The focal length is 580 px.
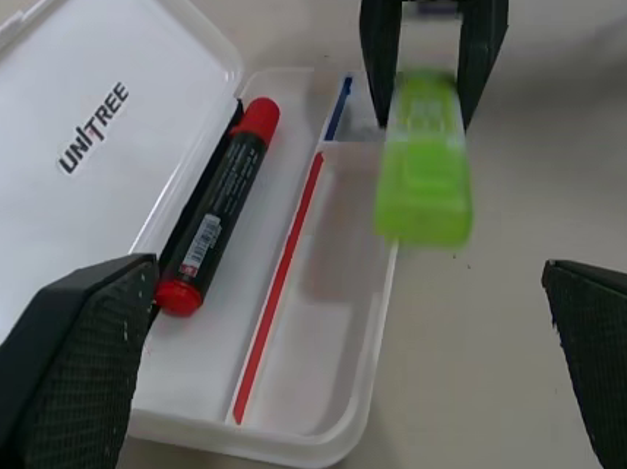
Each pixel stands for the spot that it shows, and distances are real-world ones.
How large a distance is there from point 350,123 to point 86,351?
0.229 m

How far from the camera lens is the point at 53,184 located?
0.681 feet

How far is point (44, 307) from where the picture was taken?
7.3cm

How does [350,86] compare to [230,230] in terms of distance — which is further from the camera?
[350,86]

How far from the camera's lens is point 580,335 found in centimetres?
9.1

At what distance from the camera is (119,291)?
0.085 meters

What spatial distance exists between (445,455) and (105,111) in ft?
0.595

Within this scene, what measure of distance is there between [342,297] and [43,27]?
0.520ft

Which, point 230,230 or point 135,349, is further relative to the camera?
point 230,230

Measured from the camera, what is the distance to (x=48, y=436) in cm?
6.3

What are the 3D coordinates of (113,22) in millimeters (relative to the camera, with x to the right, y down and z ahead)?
(-88, -93, 252)

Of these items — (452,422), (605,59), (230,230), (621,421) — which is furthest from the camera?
(605,59)

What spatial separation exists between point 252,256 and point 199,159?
0.179 feet

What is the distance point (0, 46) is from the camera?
0.679ft

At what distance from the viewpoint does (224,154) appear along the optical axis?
0.259m

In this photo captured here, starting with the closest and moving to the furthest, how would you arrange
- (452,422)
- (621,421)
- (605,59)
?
(621,421), (452,422), (605,59)

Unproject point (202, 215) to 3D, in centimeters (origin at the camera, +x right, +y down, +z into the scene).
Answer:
(-4.4, -0.8, 23.0)

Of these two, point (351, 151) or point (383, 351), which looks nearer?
point (383, 351)

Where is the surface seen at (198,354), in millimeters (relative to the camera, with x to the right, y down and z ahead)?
(-41, 43, 204)

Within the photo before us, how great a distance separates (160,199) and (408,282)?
0.107 meters

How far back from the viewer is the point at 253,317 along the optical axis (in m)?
0.214

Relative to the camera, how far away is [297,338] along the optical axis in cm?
20.4

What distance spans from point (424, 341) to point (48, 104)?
0.164 meters
